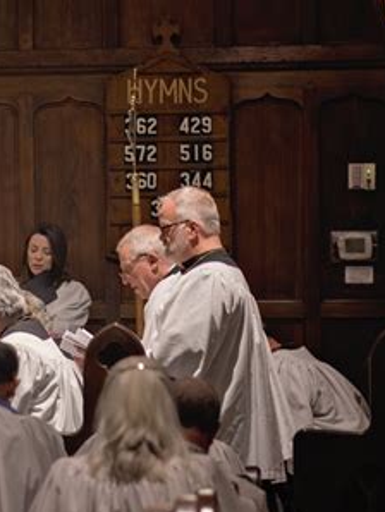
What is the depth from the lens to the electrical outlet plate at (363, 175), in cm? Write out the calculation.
Edge pixels: (347, 176), (376, 176)
Actual size across the line of sight ~ 18.8 cm
Size in the image = 376 - 347 = 29 px
Focal length ~ 1730 px
Distance from the camera = focal length * actual size / size in the image = 1730 * 18.8 / 29 = 1121.5 cm
